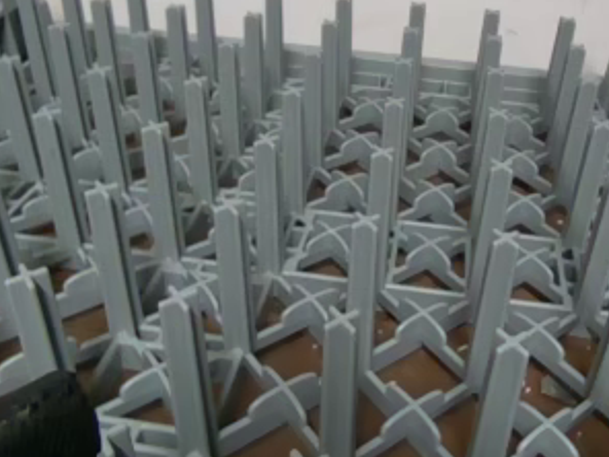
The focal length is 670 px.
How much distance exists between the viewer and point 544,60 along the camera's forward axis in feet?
1.864

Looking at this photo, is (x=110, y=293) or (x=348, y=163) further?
(x=348, y=163)

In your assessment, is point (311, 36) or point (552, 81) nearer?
point (552, 81)

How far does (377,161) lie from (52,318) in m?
0.157

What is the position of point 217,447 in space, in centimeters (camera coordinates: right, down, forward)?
(-3.3, 8.6, 27.6)

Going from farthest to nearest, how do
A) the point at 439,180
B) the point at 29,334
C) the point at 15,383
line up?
the point at 439,180 → the point at 15,383 → the point at 29,334

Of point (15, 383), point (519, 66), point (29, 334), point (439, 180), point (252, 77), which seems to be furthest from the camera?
point (519, 66)

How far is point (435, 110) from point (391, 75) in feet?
0.155

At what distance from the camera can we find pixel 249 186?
0.411 m

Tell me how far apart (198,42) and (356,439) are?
1.144ft

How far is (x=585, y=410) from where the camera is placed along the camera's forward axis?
11.48 inches

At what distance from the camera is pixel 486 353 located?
280 millimetres

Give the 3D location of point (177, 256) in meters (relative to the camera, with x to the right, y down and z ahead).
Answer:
(-0.064, 0.014, 0.355)

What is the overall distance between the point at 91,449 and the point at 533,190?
395 mm

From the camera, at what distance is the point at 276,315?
1.122ft

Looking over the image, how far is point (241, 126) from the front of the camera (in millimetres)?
460

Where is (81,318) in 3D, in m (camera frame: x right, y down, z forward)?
(-0.108, 0.043, 0.346)

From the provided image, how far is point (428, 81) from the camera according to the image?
532 mm

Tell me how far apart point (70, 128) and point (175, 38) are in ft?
0.342

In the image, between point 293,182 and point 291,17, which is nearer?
point 293,182

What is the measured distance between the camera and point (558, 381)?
12.20 inches

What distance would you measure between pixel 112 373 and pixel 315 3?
1.281ft

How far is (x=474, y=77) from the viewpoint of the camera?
51.9 centimetres
